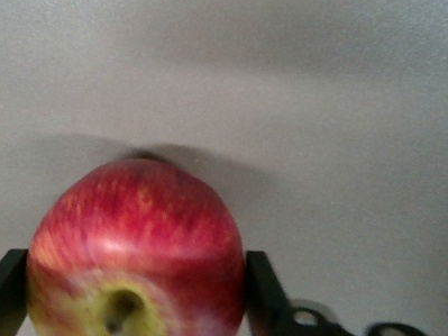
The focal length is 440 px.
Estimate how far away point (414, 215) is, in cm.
17.6
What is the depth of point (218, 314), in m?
0.126
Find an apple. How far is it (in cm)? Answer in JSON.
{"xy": [136, 265], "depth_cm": 12.2}
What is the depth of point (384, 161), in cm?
17.1
